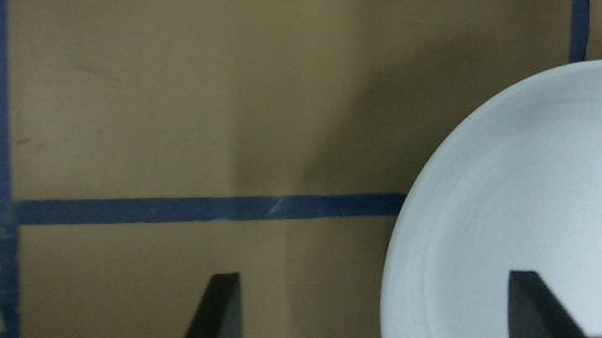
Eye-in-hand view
### the depth at the plate @ (575, 212)? Write numbers in words.
twenty-seven centimetres

### How far across, left or right, is the plate @ (575, 212) from the jaws? Write numbers in words.
right: ten centimetres

